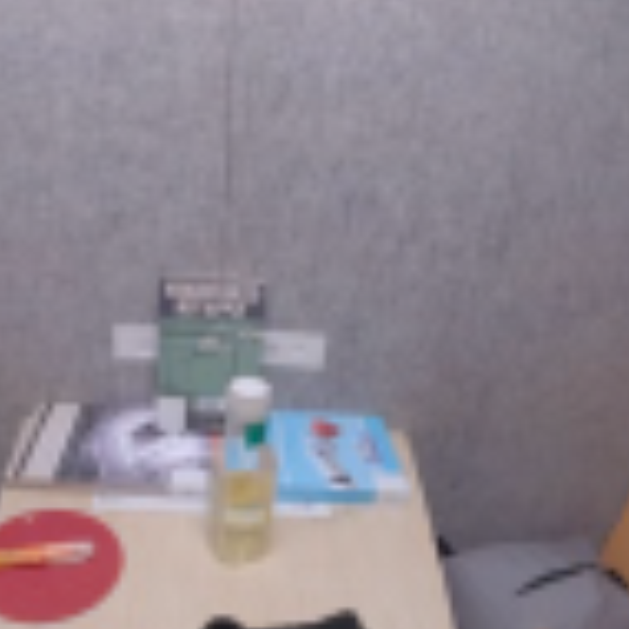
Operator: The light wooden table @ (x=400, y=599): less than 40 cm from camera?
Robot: No.
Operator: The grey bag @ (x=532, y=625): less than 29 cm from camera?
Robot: No.
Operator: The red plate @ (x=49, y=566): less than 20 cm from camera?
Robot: No.
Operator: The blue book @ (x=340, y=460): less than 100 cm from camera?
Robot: Yes.
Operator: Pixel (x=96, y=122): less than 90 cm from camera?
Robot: Yes.
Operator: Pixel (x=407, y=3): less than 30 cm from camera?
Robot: No.
